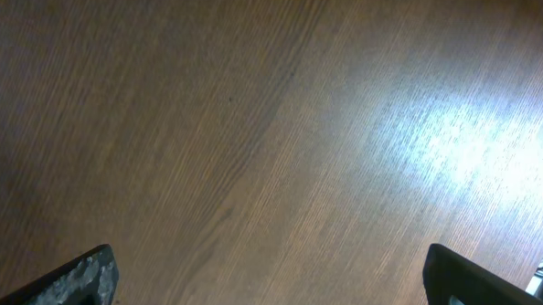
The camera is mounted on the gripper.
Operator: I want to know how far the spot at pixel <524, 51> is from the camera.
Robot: 12.9 inches
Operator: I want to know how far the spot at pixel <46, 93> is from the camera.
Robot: 10.9 inches
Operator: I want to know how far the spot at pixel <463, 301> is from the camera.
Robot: 2.9 inches
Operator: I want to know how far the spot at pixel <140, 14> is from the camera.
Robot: 11.0 inches
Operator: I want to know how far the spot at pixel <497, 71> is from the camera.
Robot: 12.8 inches
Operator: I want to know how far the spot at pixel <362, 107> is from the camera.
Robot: 12.3 inches
